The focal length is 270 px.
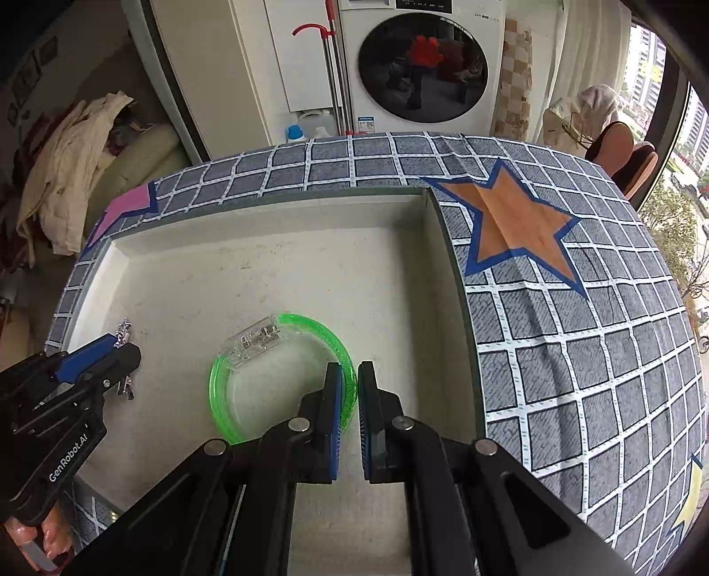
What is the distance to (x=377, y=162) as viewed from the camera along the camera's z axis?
0.233 meters

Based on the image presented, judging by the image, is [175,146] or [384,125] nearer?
[175,146]

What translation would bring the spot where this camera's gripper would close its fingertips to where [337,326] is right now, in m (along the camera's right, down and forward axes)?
(-0.007, -0.023, 0.024)

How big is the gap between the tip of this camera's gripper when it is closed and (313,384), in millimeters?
19

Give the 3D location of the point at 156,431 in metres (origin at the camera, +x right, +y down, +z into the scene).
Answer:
(-0.121, 0.082, 0.127)

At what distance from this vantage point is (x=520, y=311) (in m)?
0.146

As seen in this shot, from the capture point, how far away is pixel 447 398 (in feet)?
0.390

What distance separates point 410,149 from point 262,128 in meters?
0.741

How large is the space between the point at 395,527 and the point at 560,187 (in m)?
0.325

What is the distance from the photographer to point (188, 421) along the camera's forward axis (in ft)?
0.428

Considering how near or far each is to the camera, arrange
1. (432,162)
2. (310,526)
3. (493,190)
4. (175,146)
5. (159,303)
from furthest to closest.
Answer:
(175,146), (432,162), (493,190), (159,303), (310,526)

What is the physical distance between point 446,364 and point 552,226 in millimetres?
167

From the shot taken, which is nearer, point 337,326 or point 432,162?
point 337,326

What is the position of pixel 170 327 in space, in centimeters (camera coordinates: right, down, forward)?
(-12.5, 1.8, 16.4)

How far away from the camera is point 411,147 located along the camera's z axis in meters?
0.240

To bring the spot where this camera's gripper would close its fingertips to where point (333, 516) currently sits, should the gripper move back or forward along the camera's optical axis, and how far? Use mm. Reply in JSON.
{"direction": "back", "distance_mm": 27}

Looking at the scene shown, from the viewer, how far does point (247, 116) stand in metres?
0.694

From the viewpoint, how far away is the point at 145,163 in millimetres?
602

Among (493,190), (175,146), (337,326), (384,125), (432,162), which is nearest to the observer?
(337,326)

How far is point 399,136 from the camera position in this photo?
0.822 ft

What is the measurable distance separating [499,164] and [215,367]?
0.978 ft

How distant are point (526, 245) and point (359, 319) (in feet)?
0.460

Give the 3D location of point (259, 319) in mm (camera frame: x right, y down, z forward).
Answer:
(-53, 10, 159)

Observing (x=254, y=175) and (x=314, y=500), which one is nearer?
(x=314, y=500)

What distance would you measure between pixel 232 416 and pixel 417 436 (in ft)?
0.328

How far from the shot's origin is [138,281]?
19.2 centimetres

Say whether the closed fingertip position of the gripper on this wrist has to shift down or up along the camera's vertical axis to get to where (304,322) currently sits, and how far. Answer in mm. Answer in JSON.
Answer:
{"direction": "up", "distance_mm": 27}
